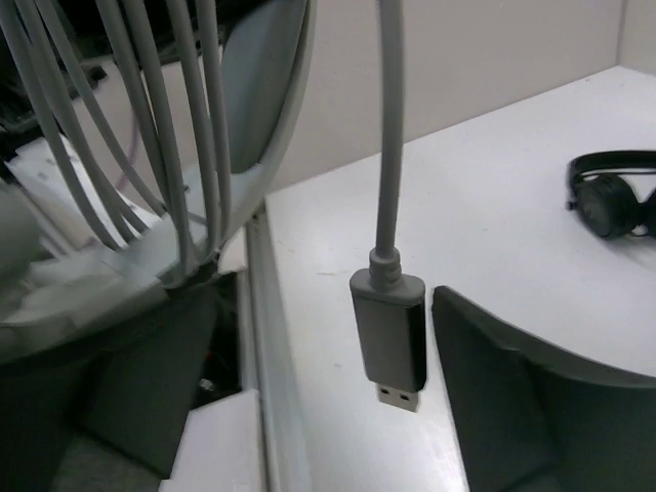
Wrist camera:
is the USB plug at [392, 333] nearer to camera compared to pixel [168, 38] yes
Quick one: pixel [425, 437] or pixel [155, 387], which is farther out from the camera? pixel [425, 437]
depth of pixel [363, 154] 0.733 m
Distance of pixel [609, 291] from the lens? 0.391 m
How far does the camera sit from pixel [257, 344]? 0.472 m
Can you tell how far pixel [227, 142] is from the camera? 0.121 m
